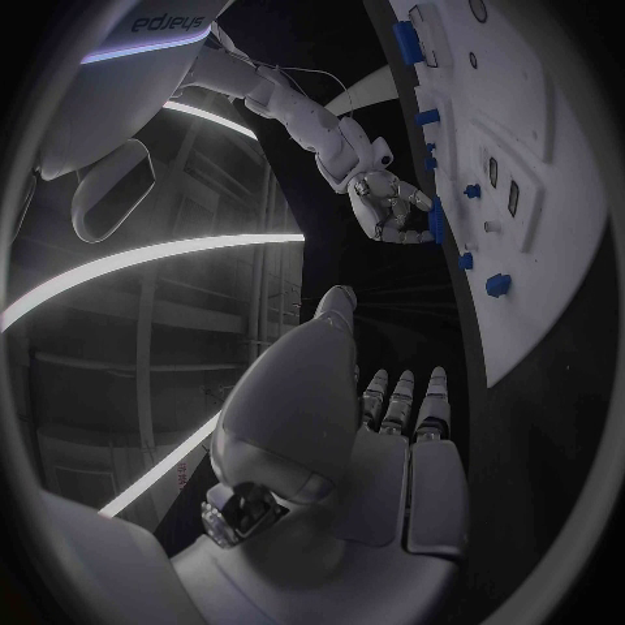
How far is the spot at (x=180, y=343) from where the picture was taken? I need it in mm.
1818 mm

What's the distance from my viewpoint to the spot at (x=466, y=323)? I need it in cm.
26.9 cm

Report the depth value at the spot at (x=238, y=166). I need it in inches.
90.3 in

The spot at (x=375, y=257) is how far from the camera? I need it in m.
1.217 m

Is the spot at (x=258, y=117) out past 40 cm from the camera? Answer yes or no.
yes

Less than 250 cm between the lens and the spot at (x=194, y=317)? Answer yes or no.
yes

